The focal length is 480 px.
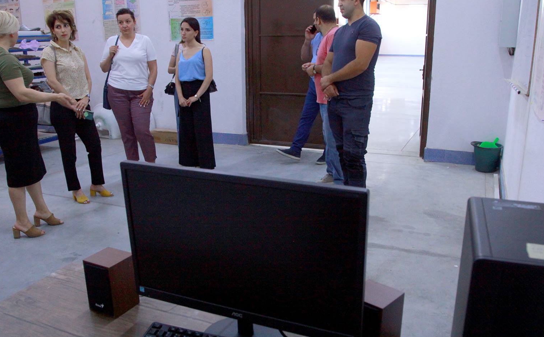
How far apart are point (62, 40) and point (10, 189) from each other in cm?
108

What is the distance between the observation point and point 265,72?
5.29 meters

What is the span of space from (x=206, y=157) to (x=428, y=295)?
6.70 ft

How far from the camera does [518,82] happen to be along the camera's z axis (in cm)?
304

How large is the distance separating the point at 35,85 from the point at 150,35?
1.43 m

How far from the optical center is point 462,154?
4586mm

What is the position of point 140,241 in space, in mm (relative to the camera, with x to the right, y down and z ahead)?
(-306, 168, 1105)

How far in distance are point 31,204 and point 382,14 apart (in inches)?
798

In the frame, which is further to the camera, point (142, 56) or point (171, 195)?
point (142, 56)

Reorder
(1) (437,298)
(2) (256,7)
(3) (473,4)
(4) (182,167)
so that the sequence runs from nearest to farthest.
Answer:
(4) (182,167) < (1) (437,298) < (3) (473,4) < (2) (256,7)

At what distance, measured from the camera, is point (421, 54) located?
21900 mm

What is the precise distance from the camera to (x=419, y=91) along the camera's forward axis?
10555mm

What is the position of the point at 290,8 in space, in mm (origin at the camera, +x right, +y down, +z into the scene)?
(195, -1687, 4996)

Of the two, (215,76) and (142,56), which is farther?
(215,76)

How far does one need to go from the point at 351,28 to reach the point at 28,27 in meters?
5.17

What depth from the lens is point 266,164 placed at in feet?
15.4

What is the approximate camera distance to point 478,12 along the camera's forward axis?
4.25 meters

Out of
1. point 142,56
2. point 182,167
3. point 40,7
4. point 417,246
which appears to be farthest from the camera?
point 40,7

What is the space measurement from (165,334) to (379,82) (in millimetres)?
11984

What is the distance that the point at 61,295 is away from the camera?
1.30 m

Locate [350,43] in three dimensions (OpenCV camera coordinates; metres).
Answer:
(0.48, -0.76, 2.89)

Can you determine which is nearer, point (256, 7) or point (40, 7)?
point (256, 7)

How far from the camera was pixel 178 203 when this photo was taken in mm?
1023
